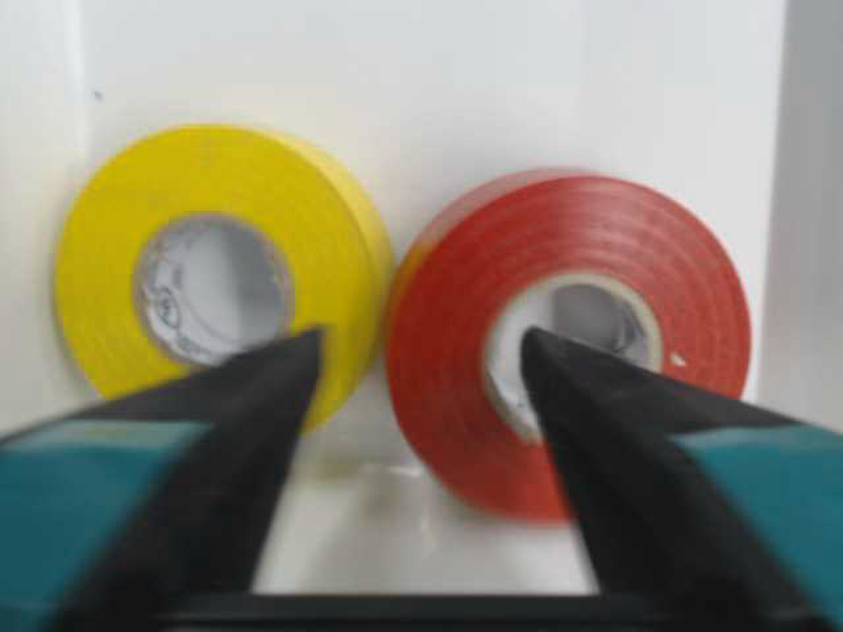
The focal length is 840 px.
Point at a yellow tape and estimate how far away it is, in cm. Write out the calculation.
Location: (225, 173)
Endpoints: (56, 246), (386, 293)
Size in the image = √((386 - 56)² + (293 - 246)²) = 333 px
True size ≈ 7.4 cm
Depth = focal length × true size / size in the image = 840 × 7.4 / 333 = 18.7 cm
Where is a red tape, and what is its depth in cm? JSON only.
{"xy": [461, 303], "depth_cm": 16.9}
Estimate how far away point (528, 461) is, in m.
0.175
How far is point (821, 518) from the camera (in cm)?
8.8
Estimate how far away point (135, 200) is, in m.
0.181
